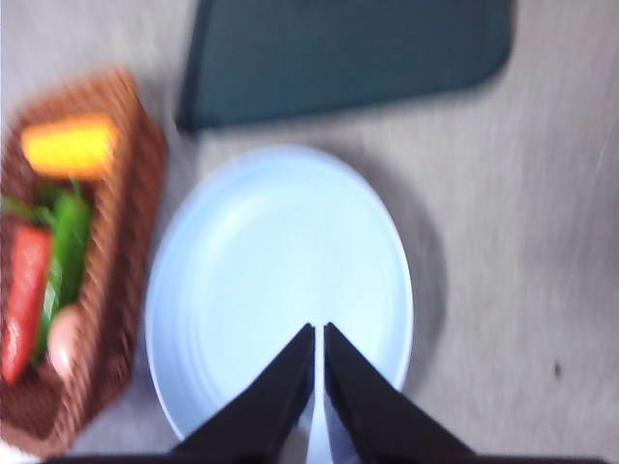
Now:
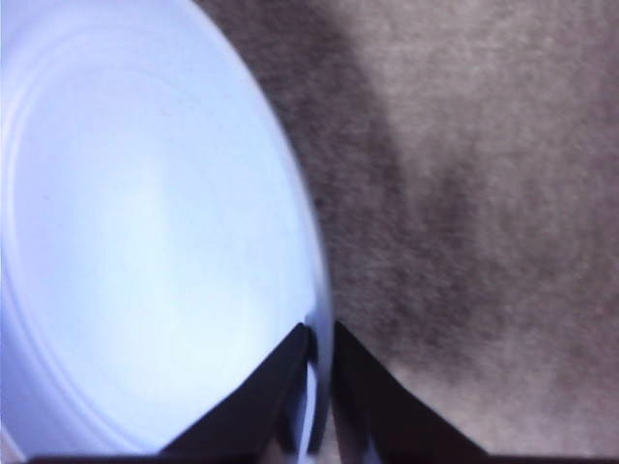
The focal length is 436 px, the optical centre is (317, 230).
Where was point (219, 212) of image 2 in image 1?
[339, 270]
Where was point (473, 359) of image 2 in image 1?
[476, 330]
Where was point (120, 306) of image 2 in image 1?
[270, 332]
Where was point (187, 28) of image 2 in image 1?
[331, 185]
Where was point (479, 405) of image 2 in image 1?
[482, 356]
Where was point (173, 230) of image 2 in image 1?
[311, 282]
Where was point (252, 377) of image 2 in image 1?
on the gripper
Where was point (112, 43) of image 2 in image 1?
[291, 193]
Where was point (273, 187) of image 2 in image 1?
[370, 254]
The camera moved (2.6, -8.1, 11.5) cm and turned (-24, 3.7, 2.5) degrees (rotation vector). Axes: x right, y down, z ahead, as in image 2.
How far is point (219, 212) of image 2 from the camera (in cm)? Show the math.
In image 1: (339, 270)
Lens distortion: small
With the camera's turn undone = (339, 270) rotated by (24, -3.7, -2.5) degrees = (308, 82)
Parallax in y = 82 − 212 = -130 px
Pixels from centre = 82 − 230 = -148 px
Depth = (focal length × move down − pixels from centre × move ahead) / parallax = (436 × (-8.1) − (-148) × 11.5) / (-130) = (-3531.6 − (-1702)) / (-130) = -1829.6 / (-130) = 14.1 cm
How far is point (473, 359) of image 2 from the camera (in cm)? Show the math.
In image 1: (476, 330)
Lens distortion: small
With the camera's turn undone = (476, 330) rotated by (24, -3.7, -2.5) degrees = (444, 138)
Parallax in y = 138 − 359 = -221 px
Pixels from centre = 138 − 230 = -92 px
Depth = (focal length × move down − pixels from centre × move ahead) / parallax = (436 × (-8.1) − (-92) × 11.5) / (-221) = (-3531.6 − (-1058)) / (-221) = -2473.6 / (-221) = 11.2 cm
